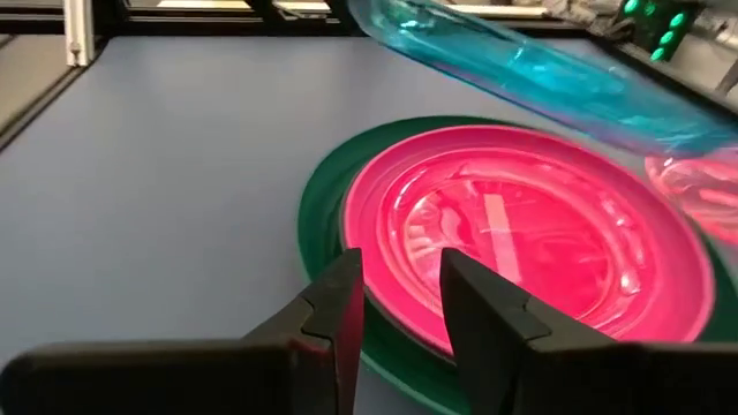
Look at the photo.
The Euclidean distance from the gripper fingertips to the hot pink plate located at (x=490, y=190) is 17 cm.
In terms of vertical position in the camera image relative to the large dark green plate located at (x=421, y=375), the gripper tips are further up.
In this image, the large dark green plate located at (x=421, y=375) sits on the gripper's right.
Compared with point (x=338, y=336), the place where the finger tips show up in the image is higher.
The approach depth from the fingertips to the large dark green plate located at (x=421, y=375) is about 3 cm.
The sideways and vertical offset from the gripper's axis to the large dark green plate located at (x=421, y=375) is 1 cm to the right and 7 cm down.
